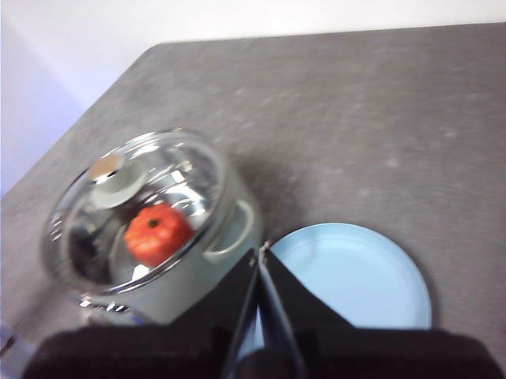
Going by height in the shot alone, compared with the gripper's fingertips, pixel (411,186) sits higher.
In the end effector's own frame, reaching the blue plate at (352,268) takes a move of 11 cm to the right, 17 cm down and 25 cm forward.
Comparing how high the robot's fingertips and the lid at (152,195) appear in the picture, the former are lower.
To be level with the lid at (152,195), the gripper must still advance 37 cm.
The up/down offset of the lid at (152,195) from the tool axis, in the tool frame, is 13 cm down.
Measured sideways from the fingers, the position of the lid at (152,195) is 16 cm to the left.
